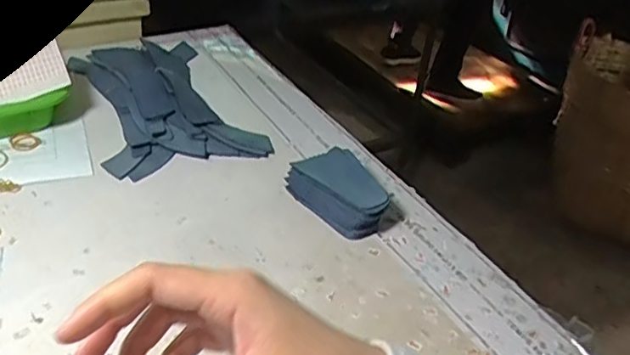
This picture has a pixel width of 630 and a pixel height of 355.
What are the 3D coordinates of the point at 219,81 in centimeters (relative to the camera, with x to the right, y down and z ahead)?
(-11.5, -11.5, 72.7)

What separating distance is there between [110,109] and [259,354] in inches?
18.65

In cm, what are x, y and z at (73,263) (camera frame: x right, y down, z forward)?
(-19.3, 6.9, 47.9)

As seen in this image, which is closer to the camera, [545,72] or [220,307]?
[220,307]

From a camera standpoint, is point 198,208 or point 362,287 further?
point 198,208

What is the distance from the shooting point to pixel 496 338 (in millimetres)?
448

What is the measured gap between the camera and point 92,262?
48.1 centimetres

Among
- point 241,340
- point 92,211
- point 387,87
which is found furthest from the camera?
point 387,87

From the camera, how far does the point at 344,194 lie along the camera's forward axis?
52.1cm

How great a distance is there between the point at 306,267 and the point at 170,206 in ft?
0.464

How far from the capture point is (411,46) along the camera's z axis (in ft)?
8.662

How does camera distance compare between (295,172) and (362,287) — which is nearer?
(362,287)

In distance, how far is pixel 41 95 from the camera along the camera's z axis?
598mm

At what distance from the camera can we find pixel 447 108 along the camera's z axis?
231.3 centimetres

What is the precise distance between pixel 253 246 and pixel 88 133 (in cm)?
23.3

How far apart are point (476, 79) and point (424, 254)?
2317 millimetres

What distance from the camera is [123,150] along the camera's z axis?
60.3 cm

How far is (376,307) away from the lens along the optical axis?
1.540 feet

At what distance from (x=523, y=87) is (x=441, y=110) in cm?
59.7

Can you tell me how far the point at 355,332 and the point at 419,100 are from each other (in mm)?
1911

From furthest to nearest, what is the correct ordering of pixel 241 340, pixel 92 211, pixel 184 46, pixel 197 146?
pixel 184 46 → pixel 197 146 → pixel 92 211 → pixel 241 340

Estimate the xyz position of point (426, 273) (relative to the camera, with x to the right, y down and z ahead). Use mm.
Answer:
(92, 79, 497)

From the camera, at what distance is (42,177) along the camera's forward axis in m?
0.557
